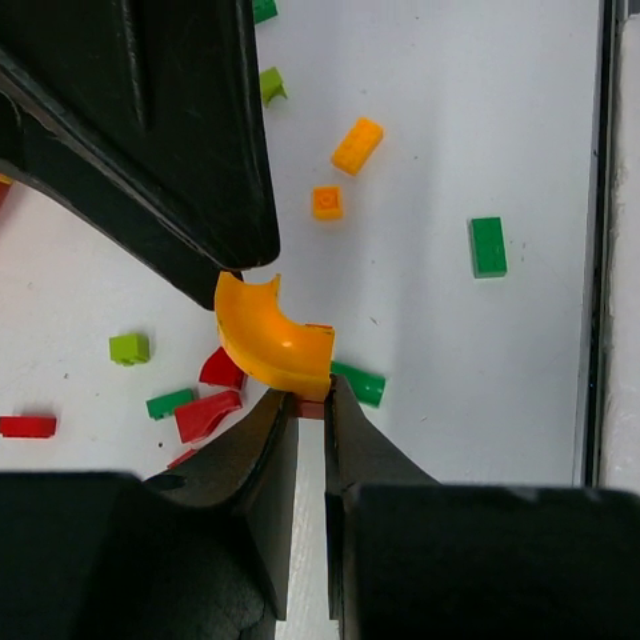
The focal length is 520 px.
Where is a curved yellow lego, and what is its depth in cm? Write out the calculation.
Position in the image: (286, 354)
Edges: (218, 330), (332, 342)
Size in the image = √((332 − 218)² + (342 − 330)²) = 115 px
Real size ≈ 2.9 cm
Distance = focal length × real size ÷ size in the image = 520 × 2.9 ÷ 115 = 13.1 cm
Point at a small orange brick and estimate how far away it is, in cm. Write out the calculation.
Position in the image: (327, 196)
Edges: (327, 186), (327, 219)
Size in the image = 219 − 186 = 33 px
Real size ≈ 2.0 cm
Distance = focal length × real size ÷ size in the image = 520 × 2.0 ÷ 33 = 31.5 cm
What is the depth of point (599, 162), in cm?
29.6
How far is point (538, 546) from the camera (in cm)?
3.1
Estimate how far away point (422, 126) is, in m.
0.313
